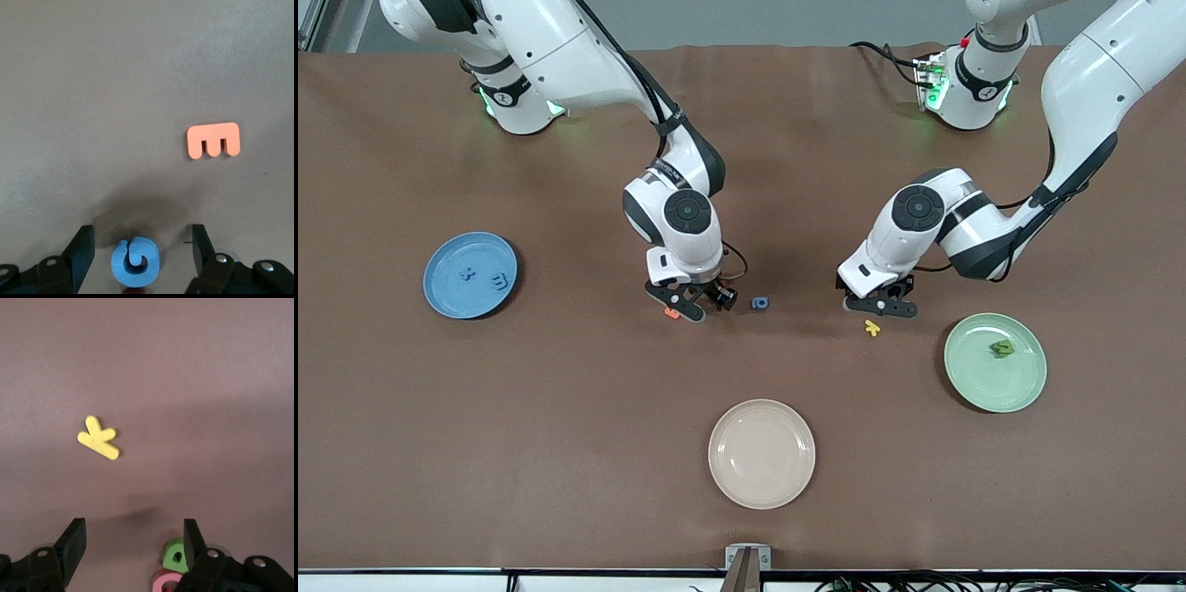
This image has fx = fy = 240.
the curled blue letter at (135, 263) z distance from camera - 0.151 meters
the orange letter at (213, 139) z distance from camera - 0.142 meters
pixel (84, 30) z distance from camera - 0.147 meters
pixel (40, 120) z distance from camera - 0.154 meters
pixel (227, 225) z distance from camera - 0.154 meters
